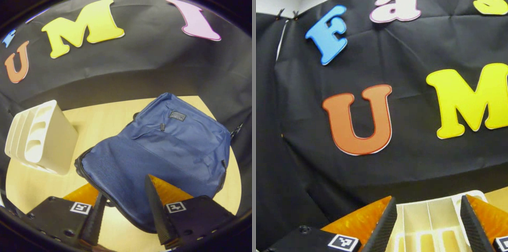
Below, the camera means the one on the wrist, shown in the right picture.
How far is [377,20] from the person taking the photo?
1.787ft

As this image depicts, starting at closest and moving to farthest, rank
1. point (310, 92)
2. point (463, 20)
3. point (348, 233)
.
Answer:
point (348, 233) → point (463, 20) → point (310, 92)

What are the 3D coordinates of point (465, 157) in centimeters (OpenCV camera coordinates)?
(29.5, 13.4, 54.6)

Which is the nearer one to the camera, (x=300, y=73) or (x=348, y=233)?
(x=348, y=233)

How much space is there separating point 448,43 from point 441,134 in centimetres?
37.2

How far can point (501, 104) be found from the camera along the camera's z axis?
0.482 m

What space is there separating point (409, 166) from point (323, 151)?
0.351m

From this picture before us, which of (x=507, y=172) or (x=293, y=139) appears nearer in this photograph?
(x=507, y=172)

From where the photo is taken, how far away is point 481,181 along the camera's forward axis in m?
0.543

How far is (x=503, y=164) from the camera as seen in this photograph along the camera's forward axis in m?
0.511

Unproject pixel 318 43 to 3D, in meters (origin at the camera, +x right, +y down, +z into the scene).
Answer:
(-0.305, -0.386, 0.617)

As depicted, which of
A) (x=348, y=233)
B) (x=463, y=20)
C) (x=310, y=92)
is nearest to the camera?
(x=348, y=233)

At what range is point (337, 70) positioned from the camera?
60.9 centimetres

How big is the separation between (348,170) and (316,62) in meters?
0.507

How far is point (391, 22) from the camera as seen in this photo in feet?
1.766

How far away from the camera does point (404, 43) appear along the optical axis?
538mm

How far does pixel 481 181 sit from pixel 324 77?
0.777 m

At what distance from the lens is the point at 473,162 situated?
53.9 centimetres

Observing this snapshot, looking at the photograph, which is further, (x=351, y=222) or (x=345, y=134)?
(x=345, y=134)

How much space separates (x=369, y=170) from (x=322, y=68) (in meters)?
0.485

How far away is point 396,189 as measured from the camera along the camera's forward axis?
2.053ft

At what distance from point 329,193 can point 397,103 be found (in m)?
0.562

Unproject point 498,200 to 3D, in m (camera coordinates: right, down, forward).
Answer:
(0.439, 0.351, 0.494)
